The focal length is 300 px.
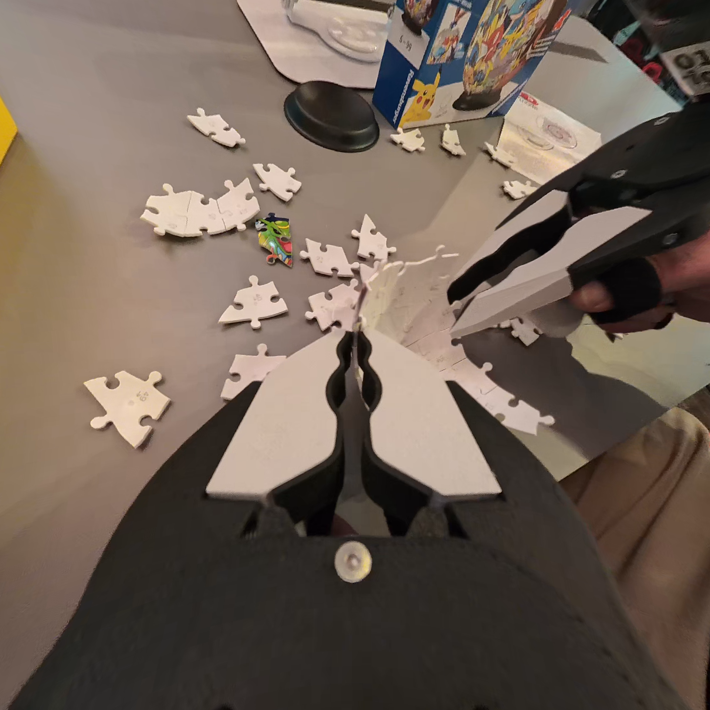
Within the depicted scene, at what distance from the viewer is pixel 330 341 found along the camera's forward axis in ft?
0.374

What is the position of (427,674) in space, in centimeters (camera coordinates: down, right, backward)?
(4.1, 0.9, -3.8)

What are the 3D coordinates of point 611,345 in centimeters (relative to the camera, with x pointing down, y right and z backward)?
(-0.8, 21.9, -25.5)

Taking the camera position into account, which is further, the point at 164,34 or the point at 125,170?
the point at 164,34

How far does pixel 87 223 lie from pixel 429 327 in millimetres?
218

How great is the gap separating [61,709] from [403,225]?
0.273 metres

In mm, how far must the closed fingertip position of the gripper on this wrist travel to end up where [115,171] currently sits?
202

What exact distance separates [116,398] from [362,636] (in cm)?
15.6

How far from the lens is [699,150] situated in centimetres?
13.4

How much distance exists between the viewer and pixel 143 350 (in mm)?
158

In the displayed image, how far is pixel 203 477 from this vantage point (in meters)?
0.066

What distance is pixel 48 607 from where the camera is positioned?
0.367 ft

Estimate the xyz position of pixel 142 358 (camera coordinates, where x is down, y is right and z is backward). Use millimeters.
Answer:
(2, -111, -156)

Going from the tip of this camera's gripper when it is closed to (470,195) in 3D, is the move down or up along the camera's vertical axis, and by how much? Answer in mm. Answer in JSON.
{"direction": "up", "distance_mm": 146}

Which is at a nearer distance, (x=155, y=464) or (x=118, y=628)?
(x=118, y=628)

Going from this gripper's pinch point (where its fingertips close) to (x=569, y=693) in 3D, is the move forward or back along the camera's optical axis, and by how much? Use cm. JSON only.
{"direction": "back", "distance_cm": 10.6}

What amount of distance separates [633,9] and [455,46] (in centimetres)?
18.0

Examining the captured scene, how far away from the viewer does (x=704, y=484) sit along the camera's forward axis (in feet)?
0.828

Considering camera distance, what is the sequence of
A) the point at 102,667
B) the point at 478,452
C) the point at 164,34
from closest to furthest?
the point at 102,667
the point at 478,452
the point at 164,34

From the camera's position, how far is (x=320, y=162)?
10.02 inches

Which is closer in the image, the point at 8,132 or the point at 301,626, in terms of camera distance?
the point at 301,626

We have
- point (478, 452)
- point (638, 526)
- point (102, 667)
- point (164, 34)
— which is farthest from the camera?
point (164, 34)

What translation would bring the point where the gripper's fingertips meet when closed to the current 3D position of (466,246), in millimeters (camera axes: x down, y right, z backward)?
(-84, 97, -116)

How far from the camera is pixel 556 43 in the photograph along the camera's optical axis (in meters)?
0.560

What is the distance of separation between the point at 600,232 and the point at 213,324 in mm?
208

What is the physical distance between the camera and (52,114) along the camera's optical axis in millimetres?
203

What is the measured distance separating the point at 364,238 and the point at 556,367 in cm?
17.7
